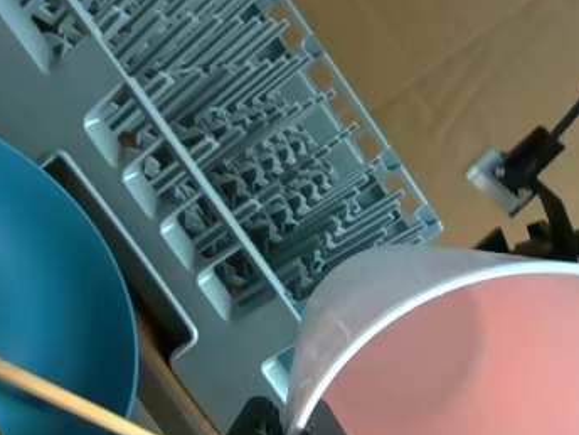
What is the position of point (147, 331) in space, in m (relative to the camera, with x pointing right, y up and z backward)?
(-0.096, -0.077, -0.366)

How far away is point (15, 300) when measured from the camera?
0.29 m

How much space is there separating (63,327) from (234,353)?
0.353 feet

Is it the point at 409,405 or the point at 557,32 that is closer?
the point at 409,405

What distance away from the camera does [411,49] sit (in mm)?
881

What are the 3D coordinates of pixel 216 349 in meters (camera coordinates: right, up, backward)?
(-0.048, -0.086, -0.351)

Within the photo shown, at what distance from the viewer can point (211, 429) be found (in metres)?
0.37

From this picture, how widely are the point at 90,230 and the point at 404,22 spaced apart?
2.338 ft

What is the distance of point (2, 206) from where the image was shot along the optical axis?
11.53 inches

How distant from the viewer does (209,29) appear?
51.9 cm

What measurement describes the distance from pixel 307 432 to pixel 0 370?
0.652 ft

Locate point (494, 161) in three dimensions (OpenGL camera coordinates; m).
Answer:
(0.125, 0.034, -0.336)

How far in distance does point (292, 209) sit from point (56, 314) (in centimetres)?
35.3

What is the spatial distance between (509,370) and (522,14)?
821 millimetres

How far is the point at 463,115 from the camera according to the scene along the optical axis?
2.920ft

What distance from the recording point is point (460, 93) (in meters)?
0.88

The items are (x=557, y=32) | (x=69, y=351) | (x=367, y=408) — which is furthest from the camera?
(x=557, y=32)

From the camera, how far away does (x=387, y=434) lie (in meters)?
0.14

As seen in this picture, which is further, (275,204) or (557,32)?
(557,32)

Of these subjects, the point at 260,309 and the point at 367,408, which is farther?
the point at 260,309

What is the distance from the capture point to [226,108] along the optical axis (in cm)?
63.7

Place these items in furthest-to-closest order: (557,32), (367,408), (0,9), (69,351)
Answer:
(557,32), (0,9), (69,351), (367,408)

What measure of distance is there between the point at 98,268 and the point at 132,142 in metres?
0.08
